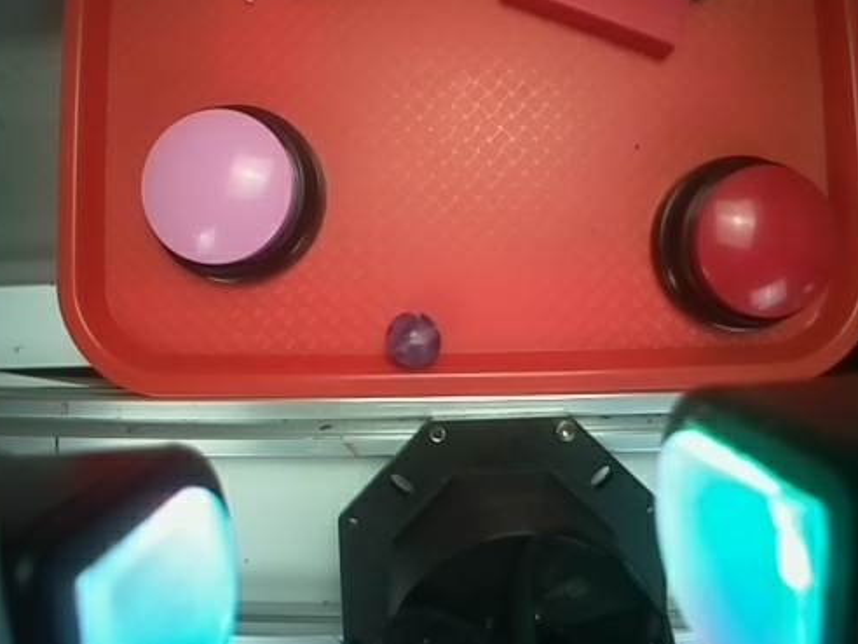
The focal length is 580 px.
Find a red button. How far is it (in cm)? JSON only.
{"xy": [764, 234], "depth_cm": 25.2}
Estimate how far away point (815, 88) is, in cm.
29.2
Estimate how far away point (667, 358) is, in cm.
28.1
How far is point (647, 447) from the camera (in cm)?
28.0
